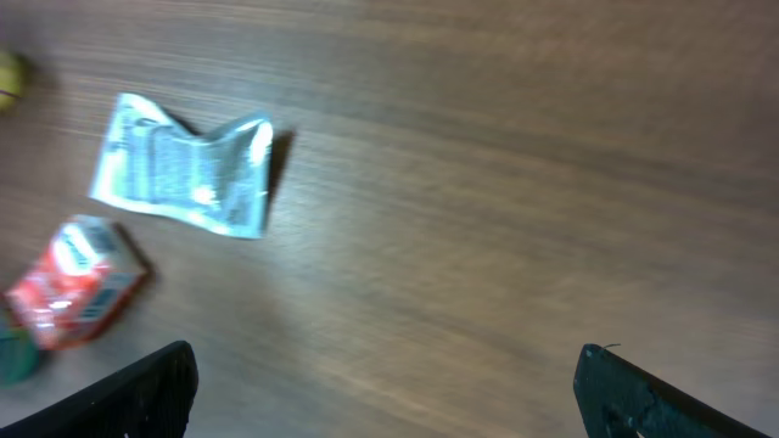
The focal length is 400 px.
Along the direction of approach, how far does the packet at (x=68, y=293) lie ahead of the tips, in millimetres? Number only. 125
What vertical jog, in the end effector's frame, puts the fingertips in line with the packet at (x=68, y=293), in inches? 3 down
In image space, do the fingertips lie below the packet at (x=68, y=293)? yes
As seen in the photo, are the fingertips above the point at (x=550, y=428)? yes
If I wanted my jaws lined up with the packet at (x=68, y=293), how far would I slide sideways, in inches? 8 left
